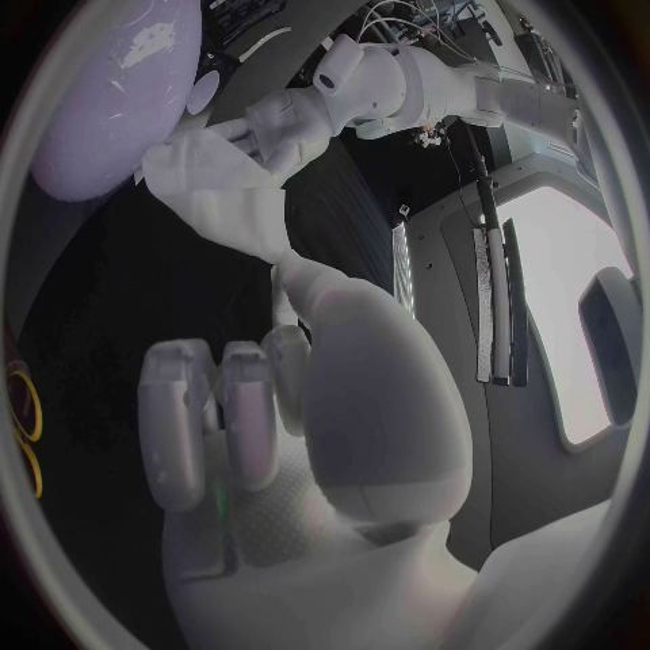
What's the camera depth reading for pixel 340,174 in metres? 1.59 metres.
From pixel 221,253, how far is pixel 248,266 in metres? 0.12 metres.
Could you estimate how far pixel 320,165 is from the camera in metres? 1.32 metres.
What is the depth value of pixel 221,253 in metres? 0.62 metres.
